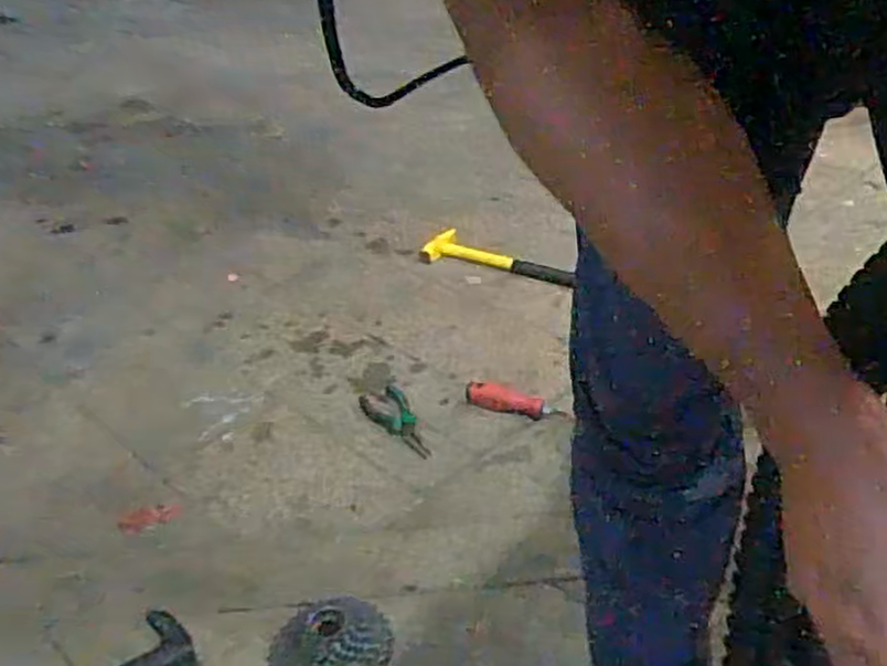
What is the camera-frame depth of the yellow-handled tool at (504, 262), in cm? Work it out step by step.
Edges: (421, 247), (574, 275)
Real size across the line of sight ≈ 28.7 cm
Size in the image = sqrt((574 - 421)^2 + (275 - 247)^2) = 156 px
Focal length ≈ 830 px
Depth = focal length * real size / size in the image = 830 * 28.7 / 156 = 152.7 cm
